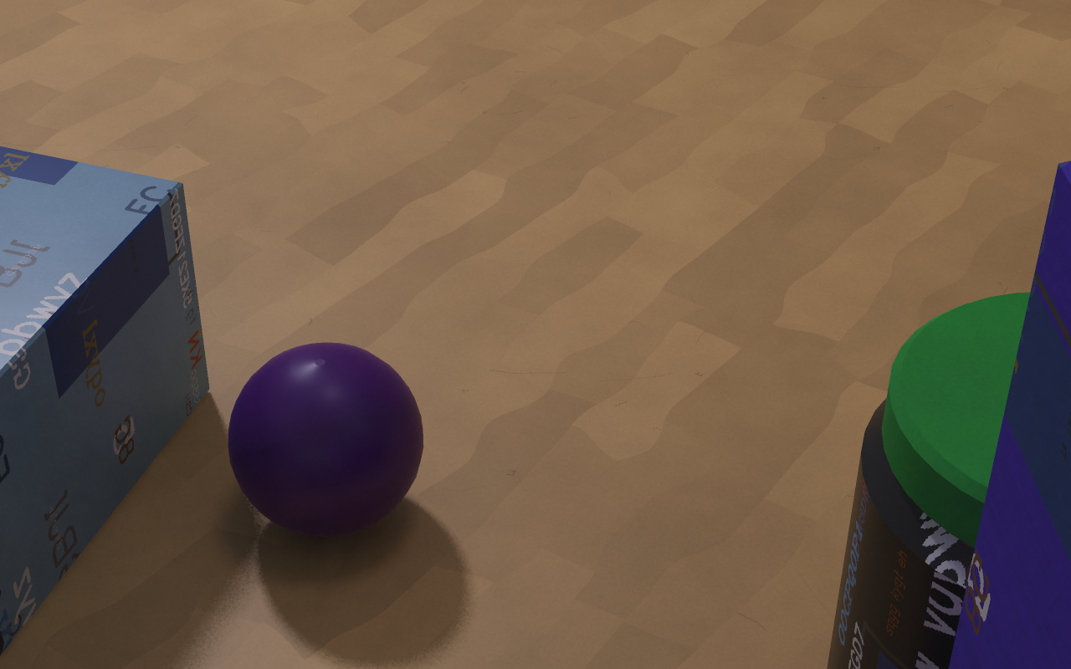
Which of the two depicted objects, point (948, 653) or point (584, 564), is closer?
point (948, 653)

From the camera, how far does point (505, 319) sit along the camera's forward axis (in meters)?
0.528

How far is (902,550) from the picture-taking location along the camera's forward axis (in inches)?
13.30

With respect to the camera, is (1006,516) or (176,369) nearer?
(1006,516)

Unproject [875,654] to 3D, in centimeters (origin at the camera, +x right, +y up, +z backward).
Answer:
(6.8, -6.4, -35.8)

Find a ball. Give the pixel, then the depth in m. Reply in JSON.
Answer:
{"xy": [325, 439], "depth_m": 0.422}

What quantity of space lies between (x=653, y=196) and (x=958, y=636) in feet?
1.148

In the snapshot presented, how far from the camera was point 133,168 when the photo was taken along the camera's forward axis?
1.949ft

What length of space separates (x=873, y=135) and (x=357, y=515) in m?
0.268

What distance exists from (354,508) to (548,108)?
23.8cm

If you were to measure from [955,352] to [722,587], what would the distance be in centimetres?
11.3

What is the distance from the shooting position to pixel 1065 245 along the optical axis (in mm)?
199

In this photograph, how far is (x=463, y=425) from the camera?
489 mm

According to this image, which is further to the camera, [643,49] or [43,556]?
[643,49]

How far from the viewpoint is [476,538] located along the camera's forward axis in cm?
45.3

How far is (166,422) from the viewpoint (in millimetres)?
477

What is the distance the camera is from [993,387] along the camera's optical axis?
1.125 feet

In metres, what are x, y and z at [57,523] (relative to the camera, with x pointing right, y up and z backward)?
(-0.116, -0.046, -0.432)
